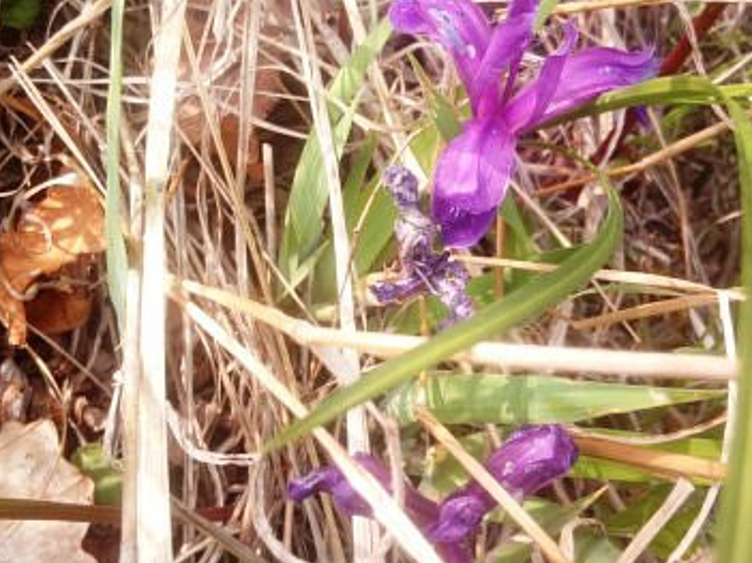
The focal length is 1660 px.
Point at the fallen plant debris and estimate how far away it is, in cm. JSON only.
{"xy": [46, 257], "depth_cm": 35.0}
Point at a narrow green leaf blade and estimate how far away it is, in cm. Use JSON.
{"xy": [470, 330], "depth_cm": 24.6}
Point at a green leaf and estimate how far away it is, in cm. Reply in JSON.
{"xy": [114, 129], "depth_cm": 31.1}
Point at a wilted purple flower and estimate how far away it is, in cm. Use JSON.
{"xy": [459, 534], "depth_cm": 29.8}
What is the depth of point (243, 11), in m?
0.364
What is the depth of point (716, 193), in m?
0.410
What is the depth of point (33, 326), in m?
0.352
